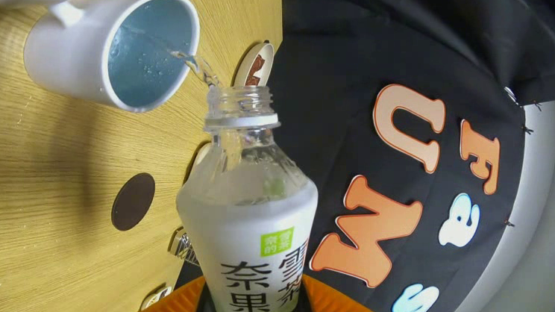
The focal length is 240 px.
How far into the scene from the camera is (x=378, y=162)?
0.742 metres

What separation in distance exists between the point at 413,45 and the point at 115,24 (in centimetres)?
113.2

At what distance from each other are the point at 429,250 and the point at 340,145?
1.841ft

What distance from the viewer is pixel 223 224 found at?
0.080 metres

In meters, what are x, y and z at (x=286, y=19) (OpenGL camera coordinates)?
(0.049, 0.626, -0.829)

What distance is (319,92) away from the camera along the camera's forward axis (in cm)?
77.9

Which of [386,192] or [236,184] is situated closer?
[236,184]

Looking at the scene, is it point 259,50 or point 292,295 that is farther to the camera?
point 259,50

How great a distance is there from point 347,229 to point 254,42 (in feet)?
2.159

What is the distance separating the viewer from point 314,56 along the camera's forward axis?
2.652 ft

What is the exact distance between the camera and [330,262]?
0.682 m

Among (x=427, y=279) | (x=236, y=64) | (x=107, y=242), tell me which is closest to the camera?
(x=107, y=242)

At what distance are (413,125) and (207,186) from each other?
0.873m

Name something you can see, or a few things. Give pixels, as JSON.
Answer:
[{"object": "table", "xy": [19, 194]}, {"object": "cup", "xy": [108, 49]}]

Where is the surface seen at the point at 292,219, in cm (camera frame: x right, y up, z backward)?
(0.5, -2.6, -8.4)

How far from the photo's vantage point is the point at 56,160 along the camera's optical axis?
17.3cm

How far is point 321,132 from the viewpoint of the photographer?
29.60 inches

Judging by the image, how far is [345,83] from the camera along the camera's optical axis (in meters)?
0.791
